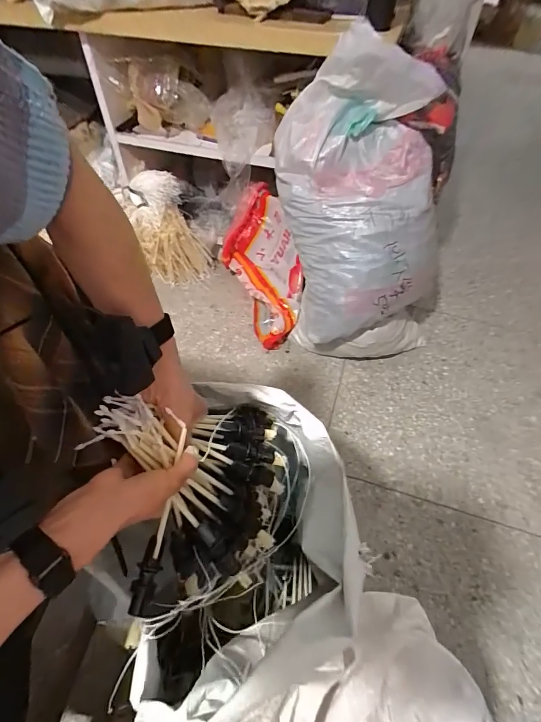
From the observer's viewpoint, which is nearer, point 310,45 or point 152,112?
point 310,45

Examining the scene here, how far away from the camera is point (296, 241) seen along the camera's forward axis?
3.359ft

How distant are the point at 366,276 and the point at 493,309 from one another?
77.1 centimetres

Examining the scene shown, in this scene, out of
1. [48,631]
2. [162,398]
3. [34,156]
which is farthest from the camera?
[48,631]

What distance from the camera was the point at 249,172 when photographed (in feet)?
3.98

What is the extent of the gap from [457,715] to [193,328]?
1164mm

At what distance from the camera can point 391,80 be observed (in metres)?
0.80

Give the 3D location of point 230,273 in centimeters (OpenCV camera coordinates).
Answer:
(-16.4, -35.5, 147.4)

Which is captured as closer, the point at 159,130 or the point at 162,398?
the point at 162,398

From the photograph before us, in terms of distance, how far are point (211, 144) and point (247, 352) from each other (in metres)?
0.71

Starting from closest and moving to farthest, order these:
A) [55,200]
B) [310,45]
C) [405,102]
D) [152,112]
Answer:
[55,200], [405,102], [310,45], [152,112]

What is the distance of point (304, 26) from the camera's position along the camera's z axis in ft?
2.87

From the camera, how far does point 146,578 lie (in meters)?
0.35

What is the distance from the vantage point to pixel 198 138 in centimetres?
124.0

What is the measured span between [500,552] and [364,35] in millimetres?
1189

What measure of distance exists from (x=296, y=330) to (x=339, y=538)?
84.4 cm

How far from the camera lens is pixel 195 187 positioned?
154.2 centimetres

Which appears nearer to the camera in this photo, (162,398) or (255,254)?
(162,398)

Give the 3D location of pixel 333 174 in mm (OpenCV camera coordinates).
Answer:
(163, -484, 942)

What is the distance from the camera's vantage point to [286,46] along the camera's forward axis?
94.2 centimetres

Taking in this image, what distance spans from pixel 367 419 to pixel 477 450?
30.7cm

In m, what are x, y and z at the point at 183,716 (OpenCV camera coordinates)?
(-0.072, 0.295, 0.302)

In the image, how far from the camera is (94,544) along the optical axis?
0.29 meters
